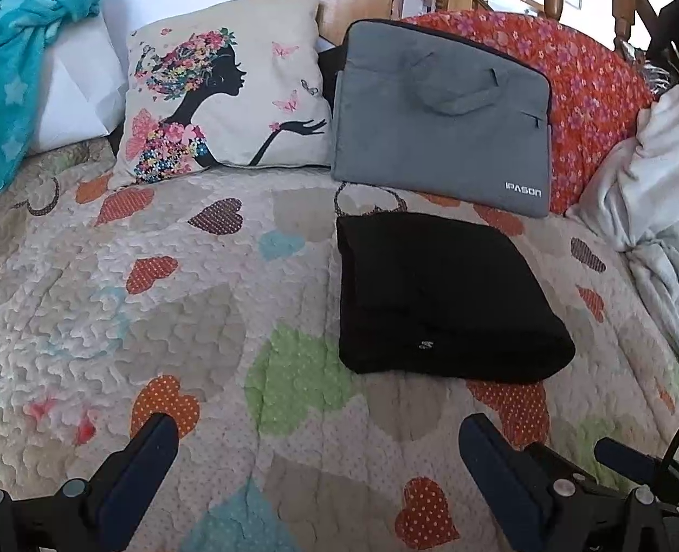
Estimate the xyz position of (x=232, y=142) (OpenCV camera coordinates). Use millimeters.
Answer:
(-155, -204, 456)

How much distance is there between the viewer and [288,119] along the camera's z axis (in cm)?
46.0

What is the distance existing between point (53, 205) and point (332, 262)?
0.477 metres

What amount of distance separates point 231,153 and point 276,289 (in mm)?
273

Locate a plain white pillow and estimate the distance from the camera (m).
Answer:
(75, 90), 0.418 m

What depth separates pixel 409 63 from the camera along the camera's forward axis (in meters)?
0.442

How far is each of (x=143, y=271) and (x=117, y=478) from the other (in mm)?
308

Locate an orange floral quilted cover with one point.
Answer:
(587, 71)

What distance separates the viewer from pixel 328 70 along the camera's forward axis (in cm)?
47.2

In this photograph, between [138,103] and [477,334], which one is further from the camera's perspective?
[138,103]

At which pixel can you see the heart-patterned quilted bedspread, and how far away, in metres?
(191, 299), 0.293 metres

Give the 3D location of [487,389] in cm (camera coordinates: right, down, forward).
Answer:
(12.0, 8.7, 23.7)

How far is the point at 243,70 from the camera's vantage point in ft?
1.401

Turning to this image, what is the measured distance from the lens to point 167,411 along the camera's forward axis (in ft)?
0.652

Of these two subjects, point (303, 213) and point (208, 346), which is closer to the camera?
point (208, 346)

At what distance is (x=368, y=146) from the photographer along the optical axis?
480mm

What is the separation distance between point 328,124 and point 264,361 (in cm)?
39.2

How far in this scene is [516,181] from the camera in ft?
1.611

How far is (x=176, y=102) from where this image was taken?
0.421 metres

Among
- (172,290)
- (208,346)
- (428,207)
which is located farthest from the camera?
(428,207)
